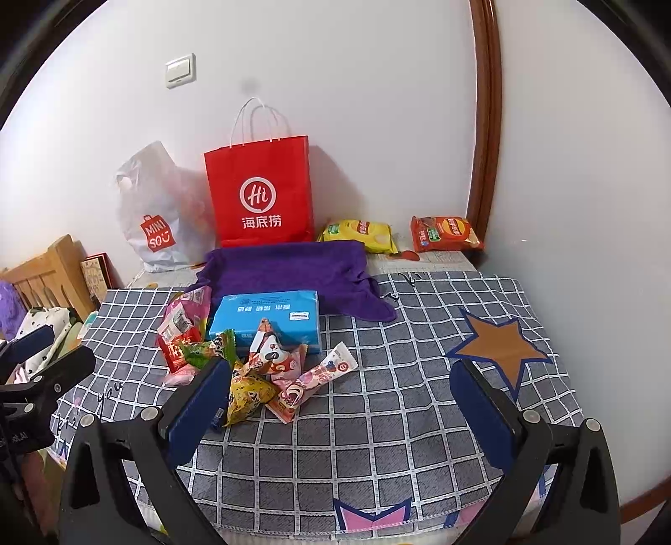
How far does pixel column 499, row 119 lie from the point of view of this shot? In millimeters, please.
480 mm
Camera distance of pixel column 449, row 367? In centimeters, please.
32.4 cm
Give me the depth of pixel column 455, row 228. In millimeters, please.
632 mm
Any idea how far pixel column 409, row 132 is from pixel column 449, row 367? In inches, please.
22.0 in
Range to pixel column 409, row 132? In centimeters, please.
56.4 cm
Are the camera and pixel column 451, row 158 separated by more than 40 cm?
yep
